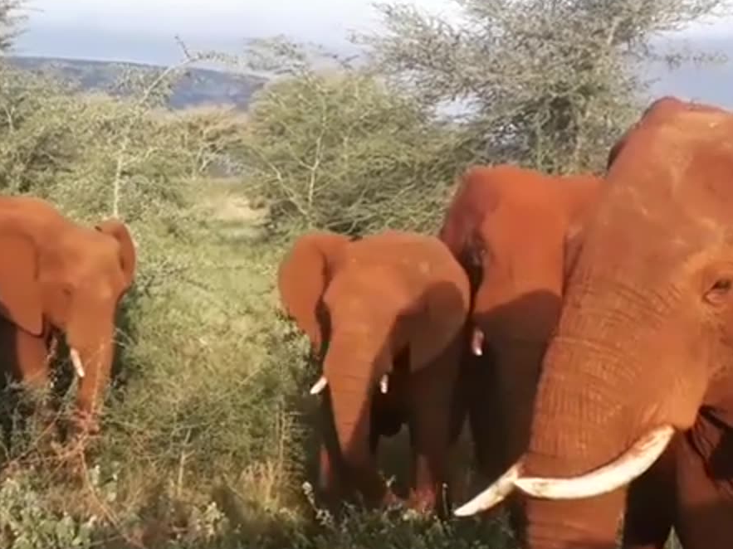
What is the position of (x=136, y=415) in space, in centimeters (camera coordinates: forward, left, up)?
(842, 115, -71)

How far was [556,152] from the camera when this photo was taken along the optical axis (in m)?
15.3

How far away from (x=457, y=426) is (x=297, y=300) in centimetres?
112

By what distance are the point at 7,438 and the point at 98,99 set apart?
8082mm

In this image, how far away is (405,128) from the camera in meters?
16.6

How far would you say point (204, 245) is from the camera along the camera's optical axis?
1552 cm

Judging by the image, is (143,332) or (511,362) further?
(143,332)

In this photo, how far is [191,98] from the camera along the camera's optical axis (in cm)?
2255

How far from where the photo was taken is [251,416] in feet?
28.2

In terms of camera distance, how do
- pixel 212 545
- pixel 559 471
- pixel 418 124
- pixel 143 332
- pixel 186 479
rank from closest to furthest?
pixel 559 471
pixel 212 545
pixel 186 479
pixel 143 332
pixel 418 124

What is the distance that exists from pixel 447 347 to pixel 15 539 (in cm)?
311

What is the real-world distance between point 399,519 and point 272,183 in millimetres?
10574

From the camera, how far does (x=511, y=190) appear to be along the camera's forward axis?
28.5 feet

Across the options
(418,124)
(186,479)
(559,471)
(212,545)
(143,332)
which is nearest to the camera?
(559,471)

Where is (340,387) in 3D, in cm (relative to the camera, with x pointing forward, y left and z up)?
(797, 12, -54)

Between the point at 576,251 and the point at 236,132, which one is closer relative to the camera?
the point at 576,251

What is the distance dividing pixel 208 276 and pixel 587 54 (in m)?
5.14

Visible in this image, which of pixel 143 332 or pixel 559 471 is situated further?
pixel 143 332

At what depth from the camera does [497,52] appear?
1627cm

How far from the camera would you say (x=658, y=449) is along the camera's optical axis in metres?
3.82

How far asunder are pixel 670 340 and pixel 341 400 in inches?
166

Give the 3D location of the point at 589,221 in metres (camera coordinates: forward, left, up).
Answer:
(3.98, -0.53, 0.12)

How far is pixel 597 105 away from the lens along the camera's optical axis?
1545cm
